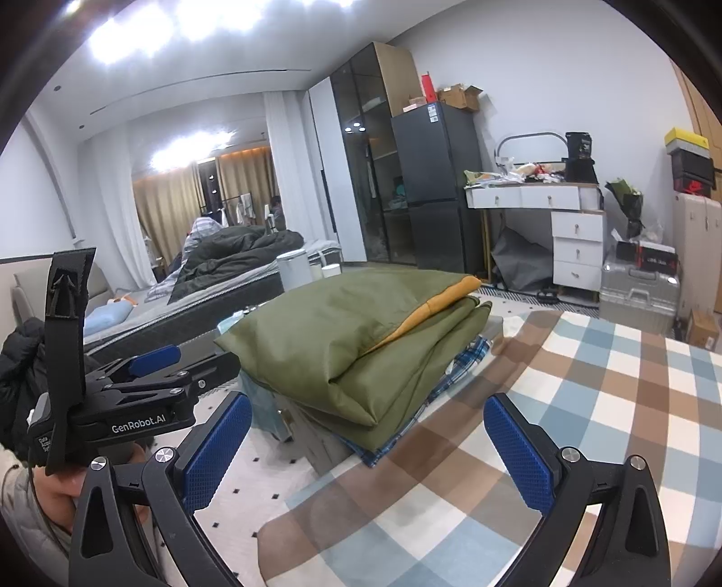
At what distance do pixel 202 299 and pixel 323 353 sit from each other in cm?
114.9

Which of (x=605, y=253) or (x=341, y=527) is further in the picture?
(x=605, y=253)

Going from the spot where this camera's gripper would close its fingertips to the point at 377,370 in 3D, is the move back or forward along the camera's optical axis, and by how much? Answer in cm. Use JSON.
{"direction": "forward", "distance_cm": 13.1}

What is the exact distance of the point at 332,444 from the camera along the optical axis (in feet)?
0.91

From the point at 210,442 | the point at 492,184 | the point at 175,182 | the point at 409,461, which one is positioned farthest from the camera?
the point at 175,182

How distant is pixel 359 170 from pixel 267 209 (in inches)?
50.13

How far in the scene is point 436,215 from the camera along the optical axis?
184.3cm

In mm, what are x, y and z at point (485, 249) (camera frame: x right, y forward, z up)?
(829, 1818, 444)

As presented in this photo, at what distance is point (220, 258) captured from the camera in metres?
1.43

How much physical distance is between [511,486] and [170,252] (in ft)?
11.30

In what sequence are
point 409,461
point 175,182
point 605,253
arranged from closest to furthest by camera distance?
point 409,461, point 605,253, point 175,182

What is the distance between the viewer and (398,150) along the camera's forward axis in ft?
5.93

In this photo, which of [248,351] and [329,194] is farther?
[329,194]

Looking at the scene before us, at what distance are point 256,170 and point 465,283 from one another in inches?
133.00

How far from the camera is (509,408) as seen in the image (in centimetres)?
9.2

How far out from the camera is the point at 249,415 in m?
0.10

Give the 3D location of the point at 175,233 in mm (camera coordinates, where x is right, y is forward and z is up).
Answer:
(-2188, 2541, 896)

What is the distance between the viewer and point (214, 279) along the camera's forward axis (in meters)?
1.27

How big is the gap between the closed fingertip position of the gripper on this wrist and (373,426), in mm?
126

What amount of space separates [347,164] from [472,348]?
7.715 feet

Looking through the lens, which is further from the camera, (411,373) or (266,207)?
(266,207)

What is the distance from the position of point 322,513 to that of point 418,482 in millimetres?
95

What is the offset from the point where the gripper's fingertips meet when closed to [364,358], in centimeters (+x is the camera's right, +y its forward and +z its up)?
(-0.4, 14.5, -1.0)

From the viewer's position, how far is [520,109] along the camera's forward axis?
1.39 metres

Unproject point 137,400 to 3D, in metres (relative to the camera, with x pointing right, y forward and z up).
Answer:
(-0.133, 0.115, -0.051)

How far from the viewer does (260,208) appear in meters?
3.02

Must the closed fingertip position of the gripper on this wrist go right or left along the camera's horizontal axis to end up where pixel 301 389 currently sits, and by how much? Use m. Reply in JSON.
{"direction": "left", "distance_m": 0.064}
